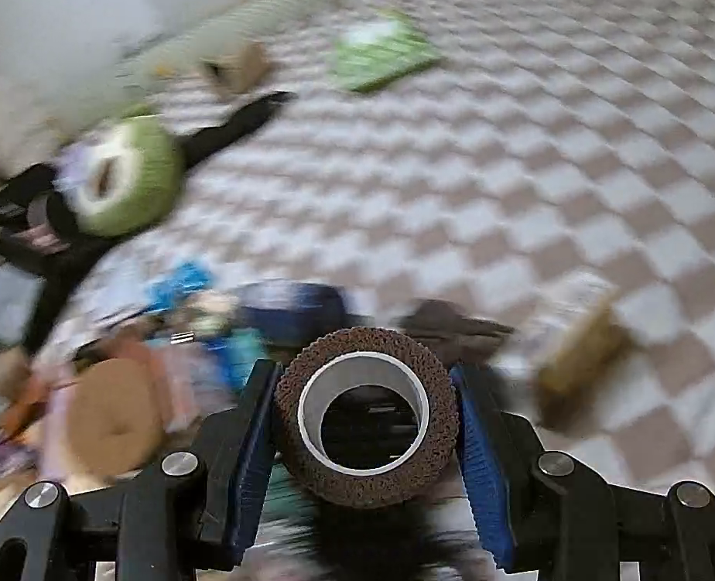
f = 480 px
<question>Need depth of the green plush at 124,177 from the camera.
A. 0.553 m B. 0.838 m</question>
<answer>A. 0.553 m</answer>
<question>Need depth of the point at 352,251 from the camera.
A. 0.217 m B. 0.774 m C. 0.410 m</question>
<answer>C. 0.410 m</answer>
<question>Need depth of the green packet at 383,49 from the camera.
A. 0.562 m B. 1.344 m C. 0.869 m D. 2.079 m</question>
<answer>A. 0.562 m</answer>
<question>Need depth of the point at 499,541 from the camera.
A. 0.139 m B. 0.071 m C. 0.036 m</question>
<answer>B. 0.071 m</answer>
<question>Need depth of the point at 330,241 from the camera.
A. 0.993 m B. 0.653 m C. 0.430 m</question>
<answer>C. 0.430 m</answer>
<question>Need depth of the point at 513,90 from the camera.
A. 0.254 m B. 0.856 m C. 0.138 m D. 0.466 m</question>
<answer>D. 0.466 m</answer>
